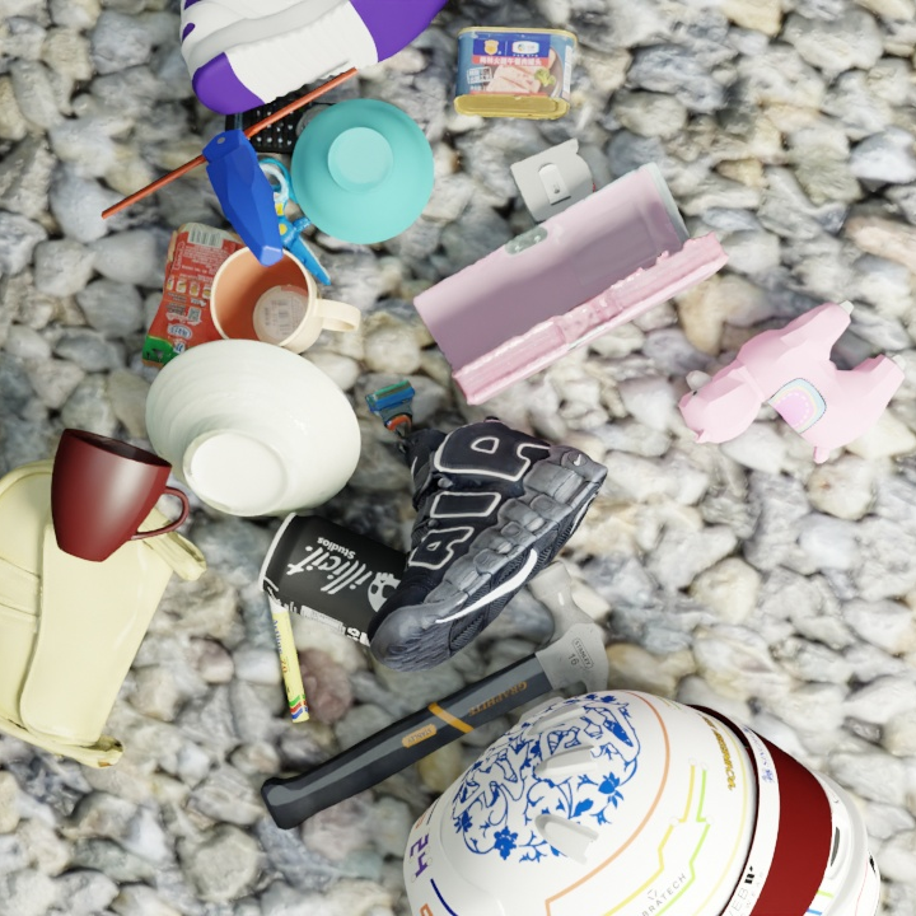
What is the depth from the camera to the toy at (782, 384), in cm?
93.3
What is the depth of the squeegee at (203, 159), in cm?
92.3
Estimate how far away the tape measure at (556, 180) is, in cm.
97.9
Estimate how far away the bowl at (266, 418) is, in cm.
92.7
